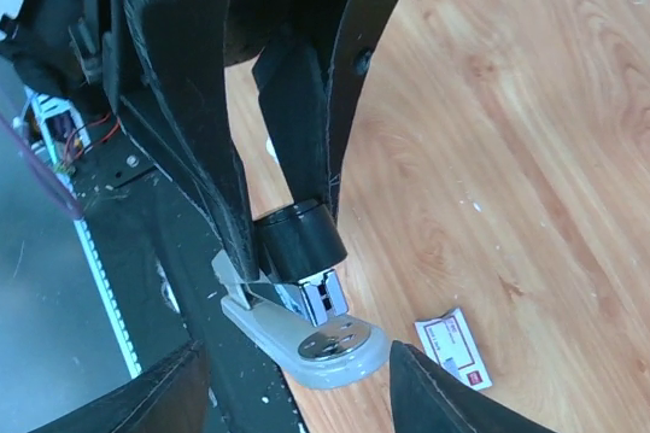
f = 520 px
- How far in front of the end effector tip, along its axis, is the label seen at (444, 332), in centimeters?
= 15.9
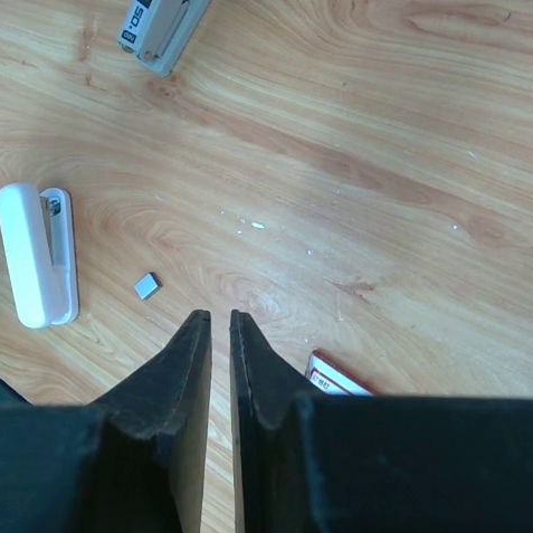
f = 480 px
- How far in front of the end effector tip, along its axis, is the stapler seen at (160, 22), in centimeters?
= 24.1
